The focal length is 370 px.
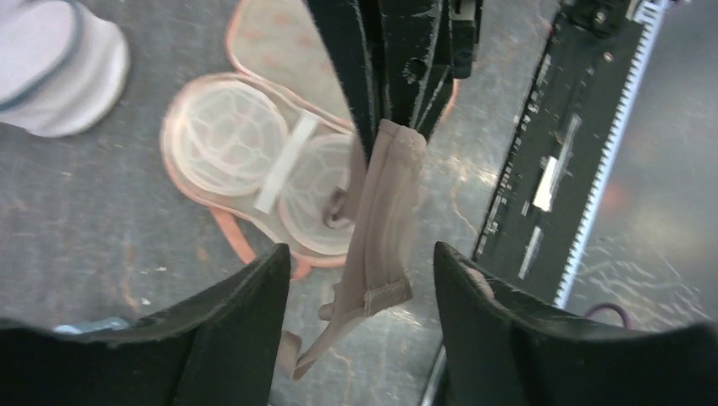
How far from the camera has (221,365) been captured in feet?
0.248

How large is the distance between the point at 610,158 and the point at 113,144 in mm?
673

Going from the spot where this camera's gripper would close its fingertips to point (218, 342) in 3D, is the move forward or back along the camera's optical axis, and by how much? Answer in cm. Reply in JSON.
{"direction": "back", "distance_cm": 7.6}

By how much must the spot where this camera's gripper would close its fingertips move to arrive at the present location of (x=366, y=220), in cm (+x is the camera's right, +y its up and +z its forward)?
(0.3, 1.2, 0.4)

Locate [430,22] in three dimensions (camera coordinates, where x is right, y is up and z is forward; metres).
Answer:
(0.023, 0.063, 0.126)

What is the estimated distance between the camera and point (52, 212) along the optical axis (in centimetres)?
49.0

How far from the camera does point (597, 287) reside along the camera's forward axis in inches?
18.58

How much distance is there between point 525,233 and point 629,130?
199mm

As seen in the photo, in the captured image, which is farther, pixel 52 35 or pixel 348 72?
pixel 52 35

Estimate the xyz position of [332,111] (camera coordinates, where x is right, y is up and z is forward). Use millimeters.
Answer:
(-43, 124, 490)

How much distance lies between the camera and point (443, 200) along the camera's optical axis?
48.6 centimetres

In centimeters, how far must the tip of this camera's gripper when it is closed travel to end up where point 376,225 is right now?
1.2

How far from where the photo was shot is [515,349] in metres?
0.066

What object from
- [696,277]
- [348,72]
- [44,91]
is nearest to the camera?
[348,72]

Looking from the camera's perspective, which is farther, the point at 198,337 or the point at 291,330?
the point at 291,330

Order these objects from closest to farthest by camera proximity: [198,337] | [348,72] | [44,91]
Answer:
[198,337] < [348,72] < [44,91]

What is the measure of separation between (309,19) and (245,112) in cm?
15.8

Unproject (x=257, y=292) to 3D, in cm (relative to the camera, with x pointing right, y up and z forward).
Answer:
(-2.9, -2.4, 9.9)

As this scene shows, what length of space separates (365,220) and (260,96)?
0.377m

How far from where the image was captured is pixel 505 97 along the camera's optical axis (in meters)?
0.494

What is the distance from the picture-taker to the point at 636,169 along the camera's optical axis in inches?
19.00

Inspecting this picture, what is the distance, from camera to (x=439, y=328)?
1.559 ft

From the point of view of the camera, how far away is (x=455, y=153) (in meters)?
0.490

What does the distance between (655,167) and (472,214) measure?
25.3cm

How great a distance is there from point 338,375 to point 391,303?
375mm

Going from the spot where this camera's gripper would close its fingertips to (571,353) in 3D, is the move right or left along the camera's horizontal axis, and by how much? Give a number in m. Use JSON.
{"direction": "right", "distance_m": 0.029}
